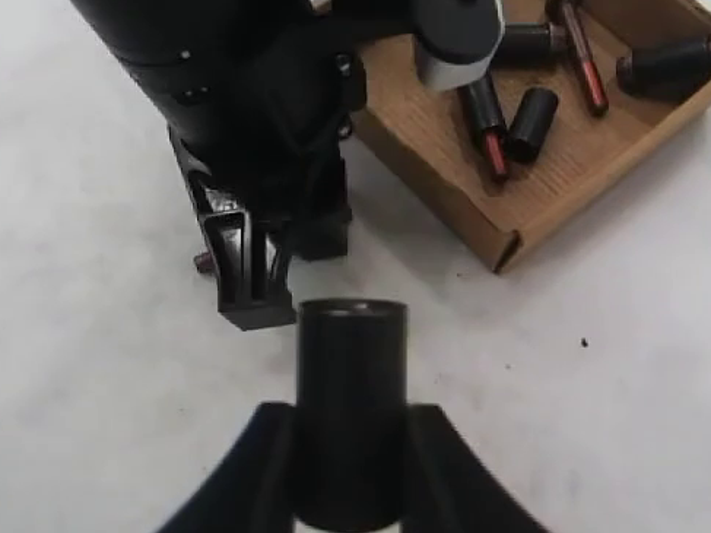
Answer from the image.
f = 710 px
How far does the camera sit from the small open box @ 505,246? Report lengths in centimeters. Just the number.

29.7

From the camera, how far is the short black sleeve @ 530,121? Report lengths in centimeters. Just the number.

33.4

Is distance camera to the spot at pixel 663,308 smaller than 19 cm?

no

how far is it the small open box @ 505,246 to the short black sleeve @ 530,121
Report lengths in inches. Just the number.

2.8

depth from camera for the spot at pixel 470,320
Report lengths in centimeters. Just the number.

31.1

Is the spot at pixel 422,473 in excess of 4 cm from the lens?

yes

